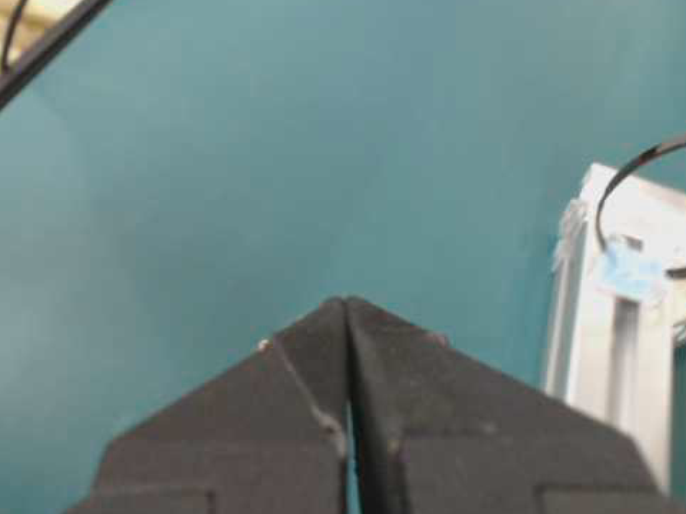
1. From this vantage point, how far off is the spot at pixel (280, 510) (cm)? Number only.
7.1
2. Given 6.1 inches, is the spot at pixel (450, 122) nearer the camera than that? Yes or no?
no
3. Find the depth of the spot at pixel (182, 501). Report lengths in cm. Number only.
7.1
